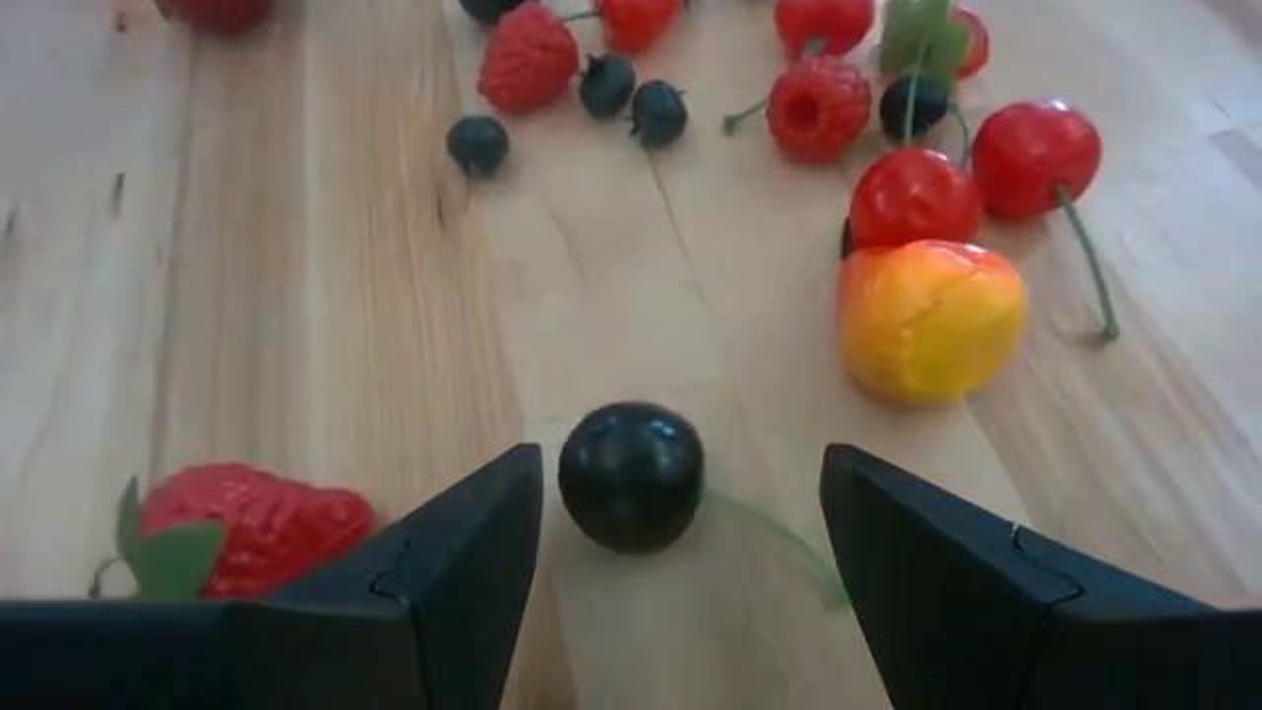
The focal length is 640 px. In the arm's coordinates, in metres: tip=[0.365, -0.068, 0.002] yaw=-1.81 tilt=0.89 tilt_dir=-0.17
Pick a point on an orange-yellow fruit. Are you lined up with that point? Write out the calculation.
Orange-yellow fruit: pixel (931, 294)
Going straight down, the gripper lands at: (694, 473)
Gap right in the image ≈ 0.040 m
Gap up in the image ≈ 0.024 m
Image right, in the arm's axes = (cos(yaw), sin(yaw)) = (cos(-1.81), sin(-1.81)) = (-0.237, -0.972)
Image up, in the arm's axes = (-sin(yaw), cos(yaw)) = (0.972, -0.237)
Move = gap right × image right + gap up × image up = 0.040 × (-0.237, -0.972) + 0.024 × (0.972, -0.237) = (0.014, -0.045) m
Target = tip + move = (0.365, -0.068) + (0.014, -0.045) = (0.379, -0.113) m
Length of the move = √(0.014² + (-0.045)²) = 0.047 m
Lined up (within 0.02 m)? 0.047 ≥ 0.02, so no
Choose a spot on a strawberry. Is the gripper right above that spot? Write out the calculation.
Strawberry: pixel (233, 529)
Going straight down, the gripper lands at: (694, 473)
Gap right in the image ≈ -0.070 m
Gap up in the image ≈ -0.012 m
Image right, in the arm's axes = (cos(yaw), sin(yaw)) = (cos(-1.81), sin(-1.81)) = (-0.237, -0.972)
Image up, in the arm's axes = (-sin(yaw), cos(yaw)) = (0.972, -0.237)
Move = gap right × image right + gap up × image up = -0.070 × (-0.237, -0.972) + (-0.012) × (0.972, -0.237) = (0.005, 0.071) m
Target = tip + move = (0.365, -0.068) + (0.005, 0.071) = (0.370, 0.003) m
Length of the move = √(0.005² + 0.071²) = 0.071 m
Lined up (within 0.02 m)? 0.071 ≥ 0.02, so no
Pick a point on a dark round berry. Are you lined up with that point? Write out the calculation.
Dark round berry: pixel (476, 137)
Going straight down, the gripper lands at: (694, 473)
Gap right in the image ≈ -0.049 m
Gap up in the image ≈ 0.085 m
Image right, in the arm's axes = (cos(yaw), sin(yaw)) = (cos(-1.81), sin(-1.81)) = (-0.237, -0.972)
Image up, in the arm's axes = (-sin(yaw), cos(yaw)) = (0.972, -0.237)
Move = gap right × image right + gap up × image up = -0.049 × (-0.237, -0.972) + 0.085 × (0.972, -0.237) = (0.094, 0.027) m
Target = tip + move = (0.365, -0.068) + (0.094, 0.027) = (0.459, -0.041) m
Length of the move = √(0.094² + 0.027²) = 0.098 m
Lined up (within 0.02 m)? 0.098 ≥ 0.02, so no
